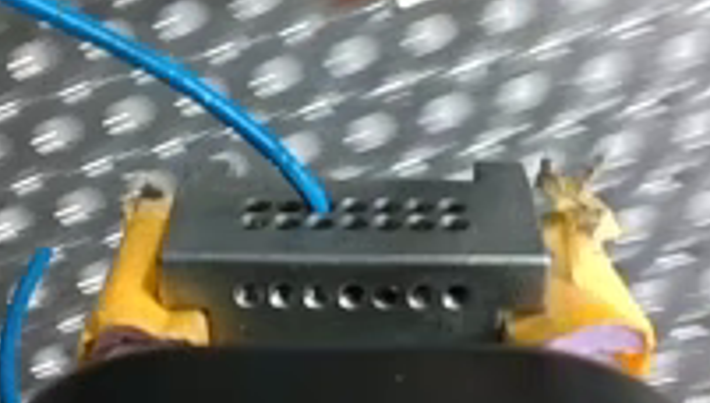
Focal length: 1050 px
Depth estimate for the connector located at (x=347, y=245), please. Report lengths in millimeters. 127mm
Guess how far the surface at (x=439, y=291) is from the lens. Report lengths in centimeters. 12.6cm
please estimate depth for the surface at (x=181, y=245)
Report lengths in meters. 0.127m
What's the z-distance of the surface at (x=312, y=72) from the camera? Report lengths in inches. 10.5in
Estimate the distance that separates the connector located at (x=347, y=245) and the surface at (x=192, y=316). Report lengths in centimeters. 2.1cm
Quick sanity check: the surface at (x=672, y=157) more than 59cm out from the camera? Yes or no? no
